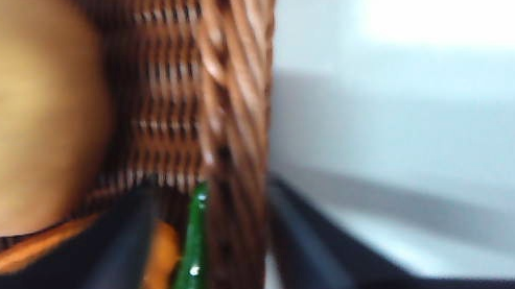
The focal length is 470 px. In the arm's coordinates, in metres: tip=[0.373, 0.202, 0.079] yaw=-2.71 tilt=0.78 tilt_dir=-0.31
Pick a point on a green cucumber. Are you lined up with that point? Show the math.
Green cucumber: pixel (184, 285)
Going straight down, the gripper lands at: (215, 207)
Error right in the picture ≈ 0.008 m (as if seen from straight overhead; perspective puts the point's pixel left of the landing spot)
Error up in the picture ≈ -0.013 m
Picture right, in the arm's axes = (cos(yaw), sin(yaw)) = (cos(-2.71), sin(-2.71)) = (-0.908, -0.418)
Picture up, in the arm's axes = (-sin(yaw), cos(yaw)) = (0.418, -0.908)
Move = error right × picture right + error up × picture up = 0.008 × (-0.908, -0.418) + (-0.013) × (0.418, -0.908) = (-0.013, 0.008) m
Target = tip + move = (0.373, 0.202) + (-0.013, 0.008) = (0.360, 0.210) m
Length of the move = √((-0.013)² + 0.008²) = 0.015 m
Lined up (within 0.02 m)? 0.015 < 0.02, so yes
